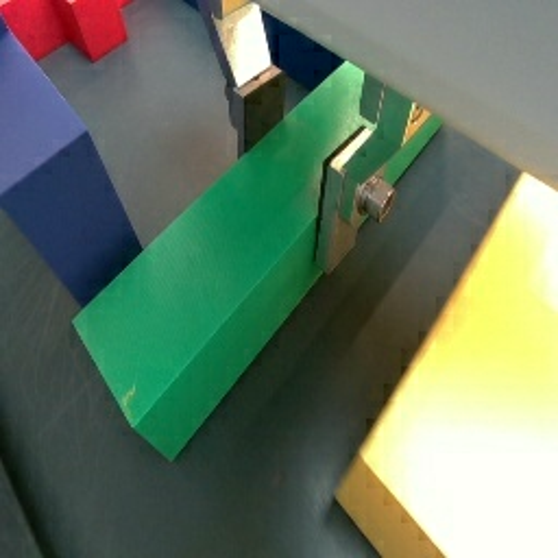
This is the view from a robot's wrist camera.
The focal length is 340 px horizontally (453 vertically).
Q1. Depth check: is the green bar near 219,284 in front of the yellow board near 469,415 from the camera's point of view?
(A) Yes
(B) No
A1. (B) No

